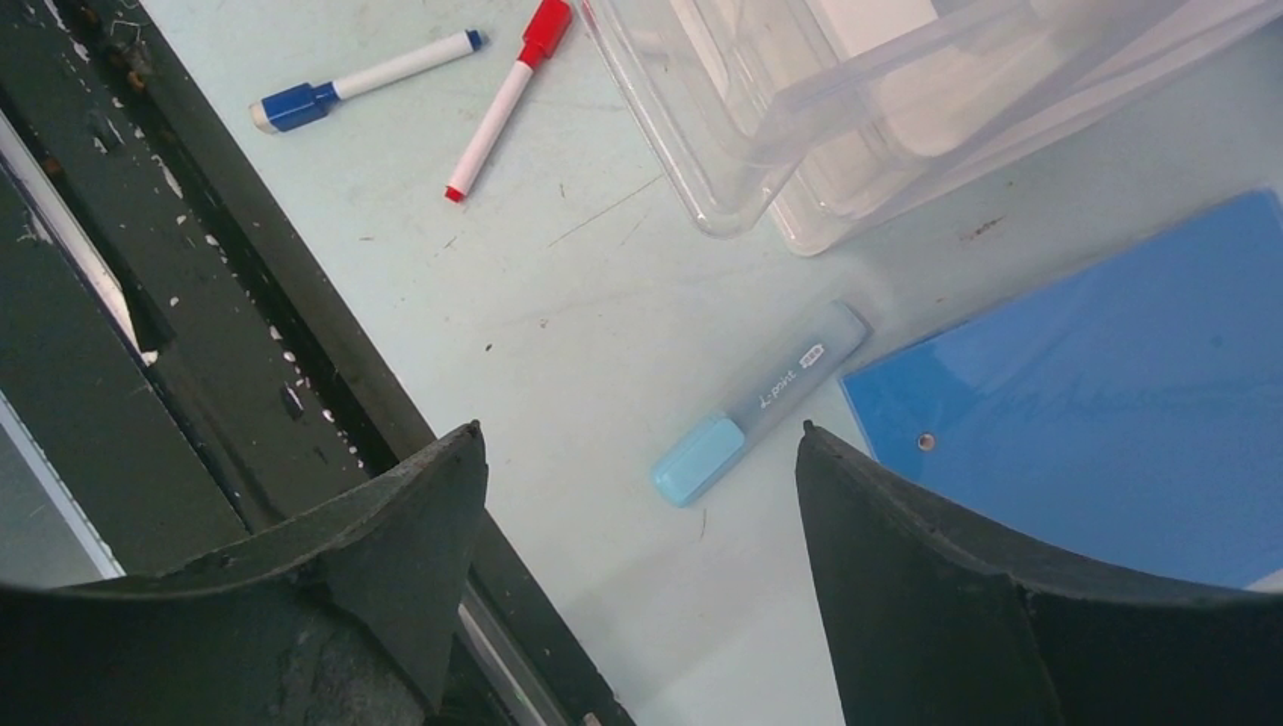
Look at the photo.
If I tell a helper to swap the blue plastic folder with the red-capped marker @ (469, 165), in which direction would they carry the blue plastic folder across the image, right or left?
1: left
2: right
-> 1
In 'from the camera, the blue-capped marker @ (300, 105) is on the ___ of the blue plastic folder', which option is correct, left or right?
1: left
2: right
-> 1
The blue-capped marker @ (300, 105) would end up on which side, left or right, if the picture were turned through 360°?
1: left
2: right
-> 1
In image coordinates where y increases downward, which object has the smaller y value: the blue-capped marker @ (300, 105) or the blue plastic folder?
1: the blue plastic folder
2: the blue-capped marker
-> 2
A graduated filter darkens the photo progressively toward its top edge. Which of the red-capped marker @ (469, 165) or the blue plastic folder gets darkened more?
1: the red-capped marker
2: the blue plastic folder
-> 1
